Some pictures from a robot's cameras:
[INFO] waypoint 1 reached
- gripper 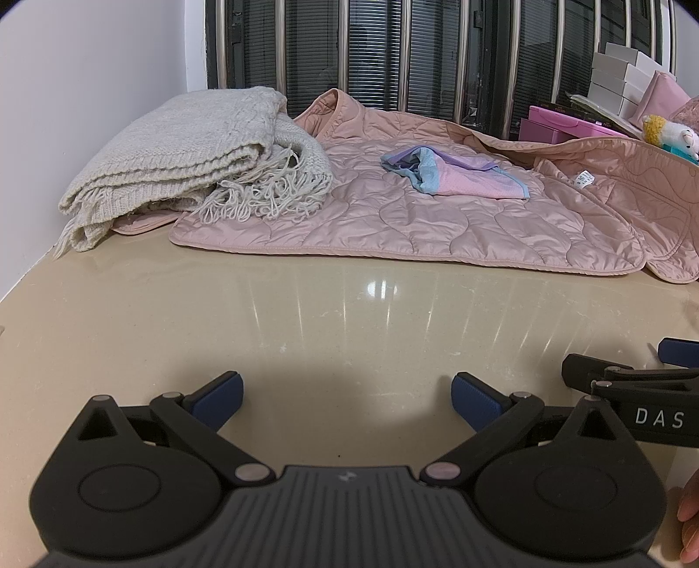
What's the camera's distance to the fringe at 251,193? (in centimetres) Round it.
30

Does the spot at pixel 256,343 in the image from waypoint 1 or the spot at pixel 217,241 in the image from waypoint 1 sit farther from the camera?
spot at pixel 217,241 in the image from waypoint 1

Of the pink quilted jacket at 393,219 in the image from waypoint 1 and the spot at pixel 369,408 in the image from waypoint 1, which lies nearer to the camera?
spot at pixel 369,408 in the image from waypoint 1

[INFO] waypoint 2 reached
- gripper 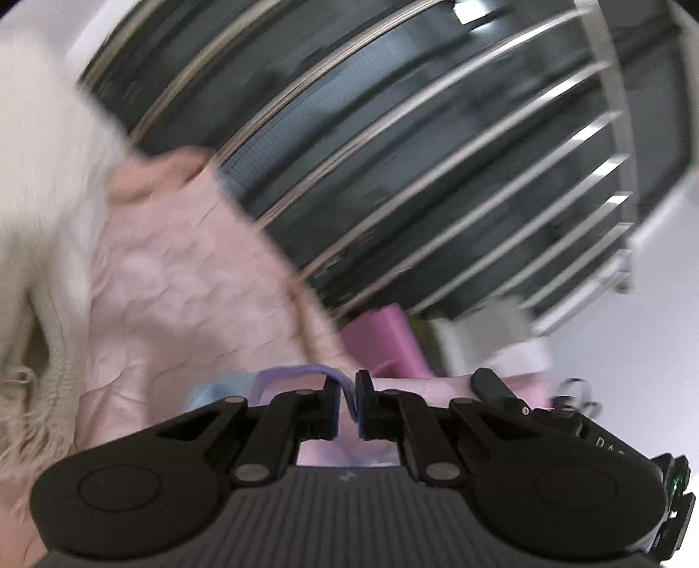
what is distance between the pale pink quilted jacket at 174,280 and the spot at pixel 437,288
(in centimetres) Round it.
57

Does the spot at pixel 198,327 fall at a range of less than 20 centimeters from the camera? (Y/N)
N

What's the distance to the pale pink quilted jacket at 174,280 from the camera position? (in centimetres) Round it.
35

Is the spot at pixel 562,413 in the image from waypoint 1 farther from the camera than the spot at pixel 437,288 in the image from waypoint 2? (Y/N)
N

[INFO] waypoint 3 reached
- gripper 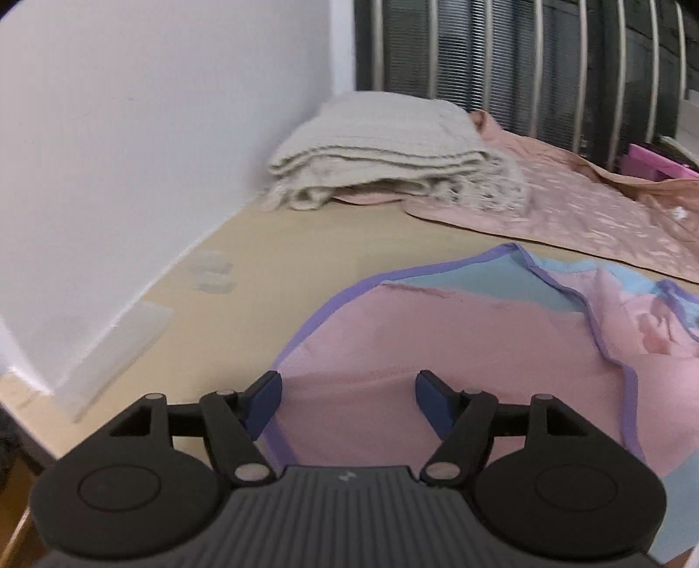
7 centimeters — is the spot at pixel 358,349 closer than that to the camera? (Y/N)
N

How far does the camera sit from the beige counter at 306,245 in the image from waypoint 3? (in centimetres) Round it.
31

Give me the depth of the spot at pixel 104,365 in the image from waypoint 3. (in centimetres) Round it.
17

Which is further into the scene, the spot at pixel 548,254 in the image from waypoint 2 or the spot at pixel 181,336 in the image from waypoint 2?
spot at pixel 548,254 in the image from waypoint 2

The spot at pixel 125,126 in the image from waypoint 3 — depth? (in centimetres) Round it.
19

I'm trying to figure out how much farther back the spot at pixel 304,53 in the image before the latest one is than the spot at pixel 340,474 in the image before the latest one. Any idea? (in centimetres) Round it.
34

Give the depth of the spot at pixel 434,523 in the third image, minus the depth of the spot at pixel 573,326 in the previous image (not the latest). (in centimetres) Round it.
-94

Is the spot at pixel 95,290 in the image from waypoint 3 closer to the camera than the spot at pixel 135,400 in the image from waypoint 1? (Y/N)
N

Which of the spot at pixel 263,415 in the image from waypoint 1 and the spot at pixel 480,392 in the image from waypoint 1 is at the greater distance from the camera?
spot at pixel 263,415 in the image from waypoint 1

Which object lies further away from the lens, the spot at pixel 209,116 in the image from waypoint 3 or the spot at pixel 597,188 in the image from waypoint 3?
spot at pixel 597,188 in the image from waypoint 3

